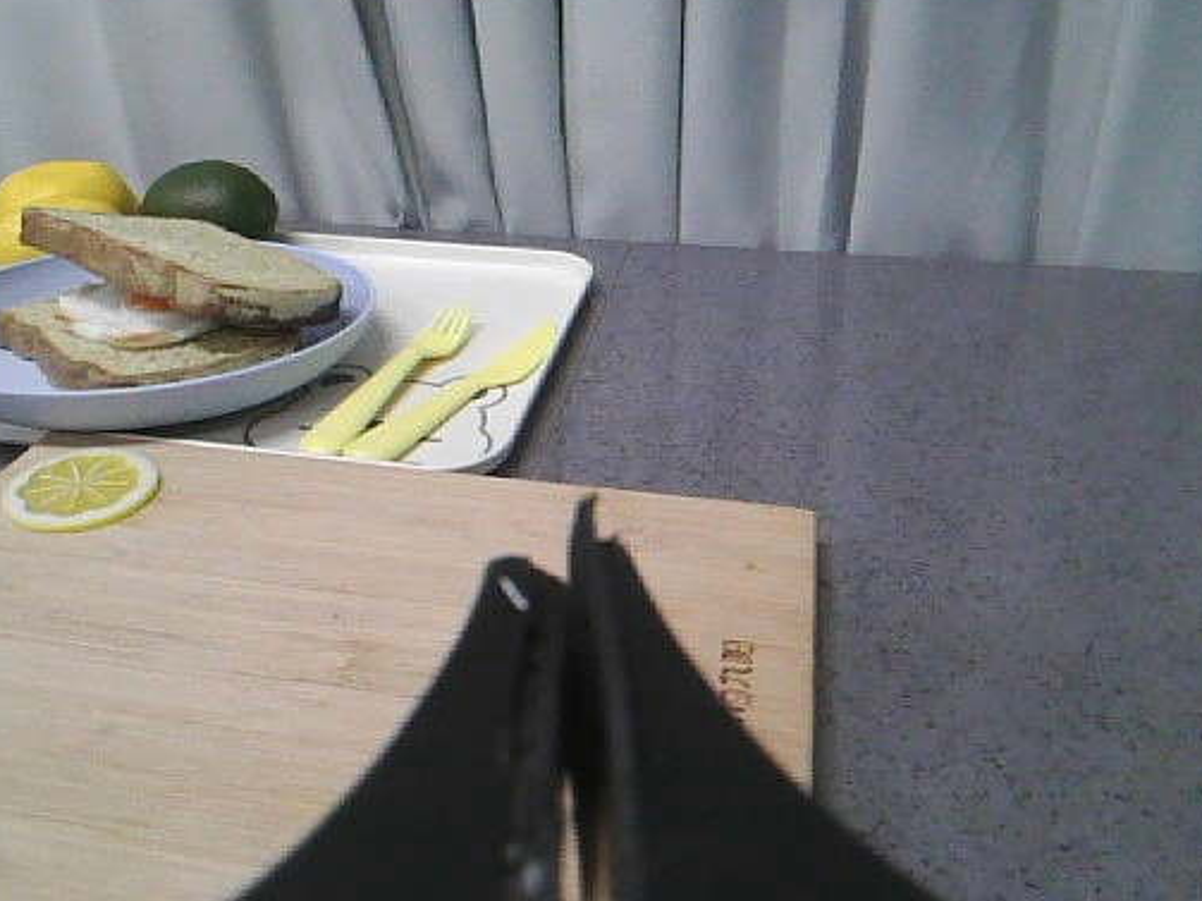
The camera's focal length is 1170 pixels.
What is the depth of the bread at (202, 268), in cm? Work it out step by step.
True size: about 16.4 cm
Edges: (22, 216), (339, 308)
Apparent size = sqrt((339 - 22)^2 + (308 - 216)^2) = 330 px
Distance = focal length * true size / apparent size = 1170 * 16.4 / 330 = 58.1 cm
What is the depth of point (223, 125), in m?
0.817
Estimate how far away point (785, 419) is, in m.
0.555
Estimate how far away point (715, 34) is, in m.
0.706
